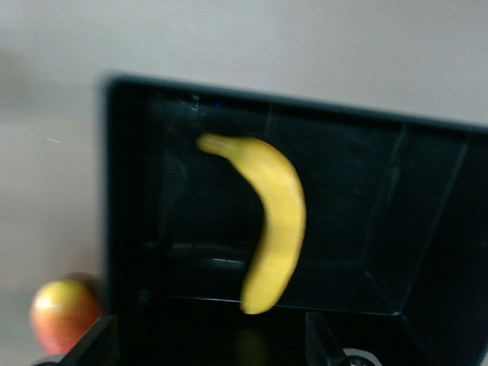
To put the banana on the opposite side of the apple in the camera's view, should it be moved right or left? left
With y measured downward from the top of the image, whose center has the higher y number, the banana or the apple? the apple
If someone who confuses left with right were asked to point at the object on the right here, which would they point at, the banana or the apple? the apple
